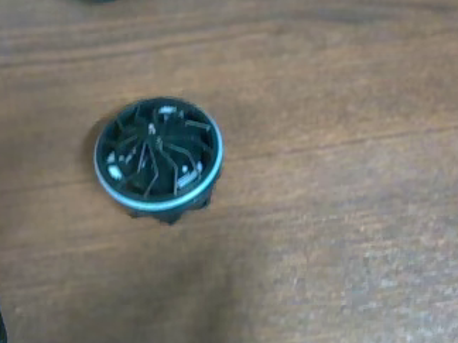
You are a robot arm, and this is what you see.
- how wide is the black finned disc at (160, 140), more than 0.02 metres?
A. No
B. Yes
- B
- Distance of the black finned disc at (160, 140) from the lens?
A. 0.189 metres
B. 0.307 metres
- A
